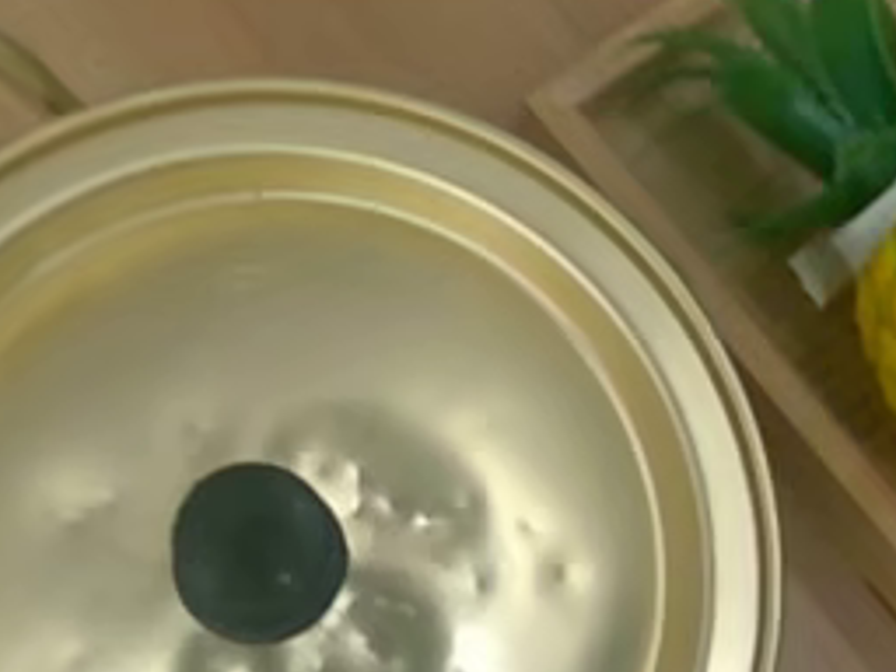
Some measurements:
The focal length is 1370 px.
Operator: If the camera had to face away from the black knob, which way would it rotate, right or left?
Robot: right
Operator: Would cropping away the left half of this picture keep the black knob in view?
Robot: no
